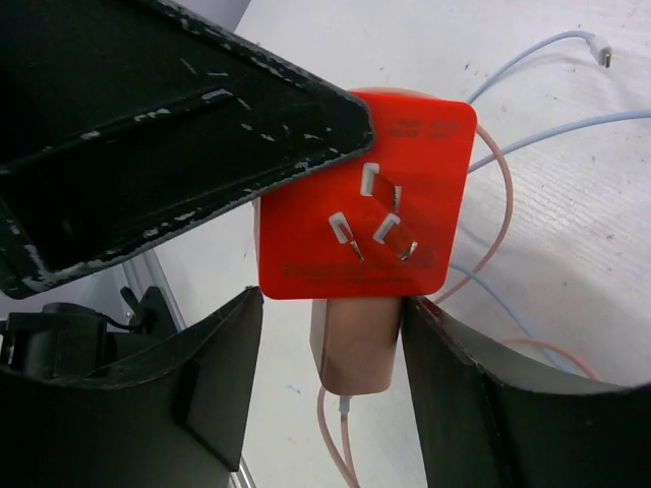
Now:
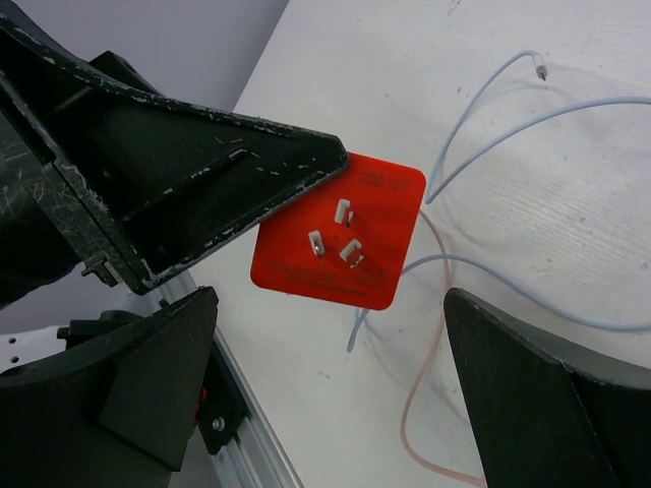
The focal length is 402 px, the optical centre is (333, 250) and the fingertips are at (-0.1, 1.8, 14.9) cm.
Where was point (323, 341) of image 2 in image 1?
[295, 350]
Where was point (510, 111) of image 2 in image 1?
[529, 95]
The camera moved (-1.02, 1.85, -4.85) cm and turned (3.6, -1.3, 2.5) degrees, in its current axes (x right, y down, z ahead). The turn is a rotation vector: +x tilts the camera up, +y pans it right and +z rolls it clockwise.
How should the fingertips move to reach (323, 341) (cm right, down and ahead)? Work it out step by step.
Same point in image 1: (295, 350)
Lens distortion: small
Corrected for the turn = (295, 350) rotated by (-3.6, 1.3, -2.5) degrees = (309, 378)
Shift in y = 378 - 341 = 37 px
Pixels from centre = 378 - 250 = 128 px
Depth = (focal length * move down - pixels from centre * move ahead) / shift = (402 * 1.85 - 128 * (-4.85)) / 37 = (743.7 - (-620.8)) / 37 = 1364.5 / 37 = 36.9 cm
Right of the camera = (x - centre x) * depth / focal length = (323 - 333) * 36.9 / 402 = -0.9 cm
Down from the camera = (y - centre y) * depth / focal length = (341 - 250) * 36.9 / 402 = 8.4 cm
From the fingertips = (right, down, depth) - fingertips = (-0.9, 8.4, 36.9) - (-0.1, 1.8, 14.9) = (-0.8, 6.6, 22.0) cm
Between the fingers? no
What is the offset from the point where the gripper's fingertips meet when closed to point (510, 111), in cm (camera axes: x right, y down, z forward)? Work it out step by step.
Same point in image 1: (529, 95)
Lens distortion: small
Corrected for the turn = (529, 95) rotated by (-3.6, 1.3, -2.5) degrees = (529, 113)
Shift in x = 529 - 510 = 19 px
Pixels from centre = 529 - 333 = 196 px
Depth = (focal length * move right - pixels from centre * move ahead) / shift = (402 * (-1.02) - 196 * (-4.85)) / 19 = (-410.04 - (-950.6)) / 19 = 540.56 / 19 = 28.5 cm
Right of the camera: about 12.7 cm
Down from the camera: about -10.0 cm
From the fingertips = (right, down, depth) - fingertips = (12.7, -10.0, 28.5) - (-0.1, 1.8, 14.9) = (12.8, -11.8, 13.6) cm
Between the fingers? no
